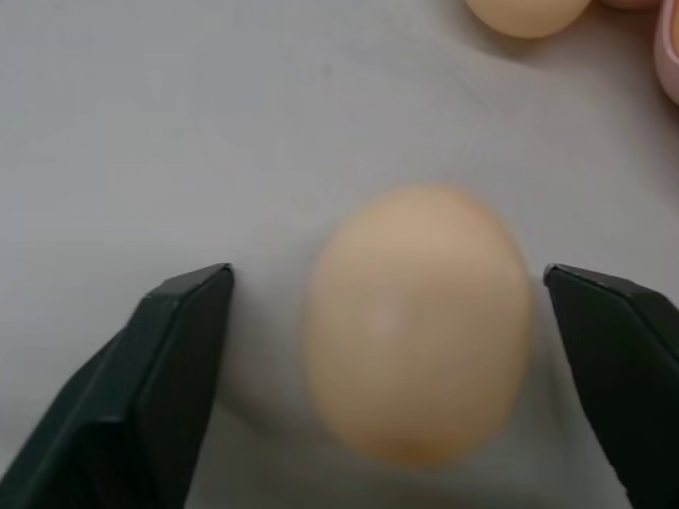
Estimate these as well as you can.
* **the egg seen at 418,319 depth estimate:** 75 mm
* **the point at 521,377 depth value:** 84 mm
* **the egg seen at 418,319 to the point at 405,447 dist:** 20 mm
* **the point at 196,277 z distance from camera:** 87 mm
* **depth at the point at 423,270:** 79 mm
